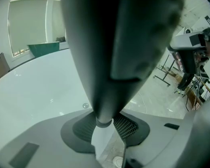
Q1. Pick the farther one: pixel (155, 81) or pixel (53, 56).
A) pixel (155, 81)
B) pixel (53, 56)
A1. A) pixel (155, 81)

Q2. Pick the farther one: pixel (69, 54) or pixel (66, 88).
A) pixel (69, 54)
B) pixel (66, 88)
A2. B) pixel (66, 88)

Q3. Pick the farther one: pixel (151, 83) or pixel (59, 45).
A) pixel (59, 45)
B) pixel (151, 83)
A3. A) pixel (59, 45)

